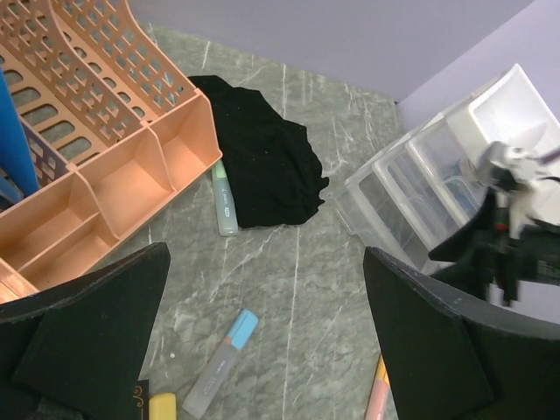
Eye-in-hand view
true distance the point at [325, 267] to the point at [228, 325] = 6.9 in
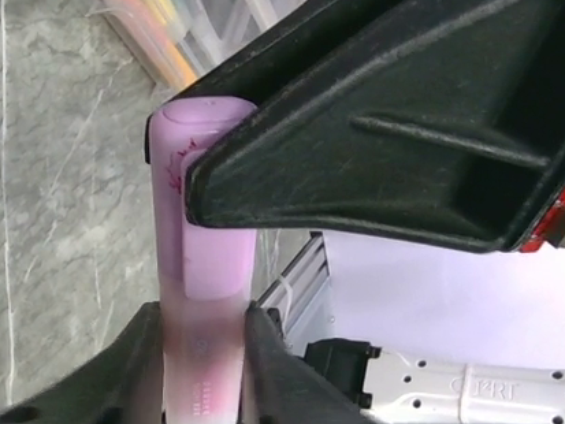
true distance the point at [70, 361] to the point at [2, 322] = 2.5 in
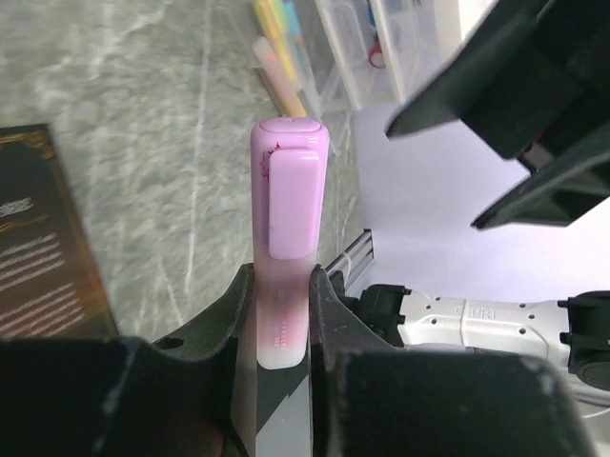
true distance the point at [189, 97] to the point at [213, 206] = 4.3 in
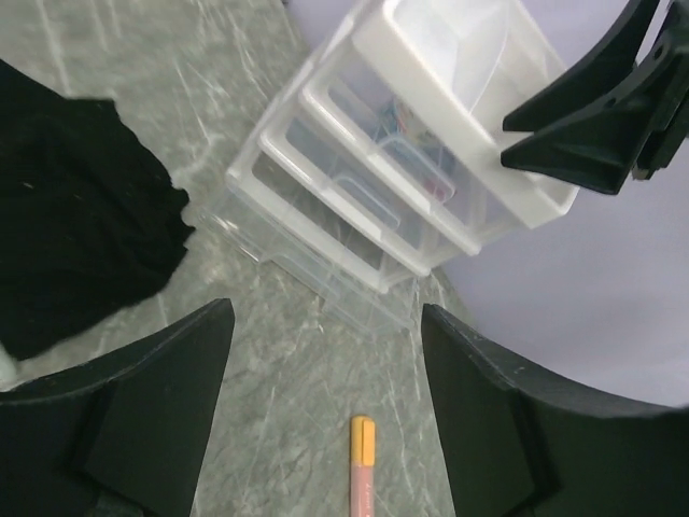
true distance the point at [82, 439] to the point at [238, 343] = 12.4 in
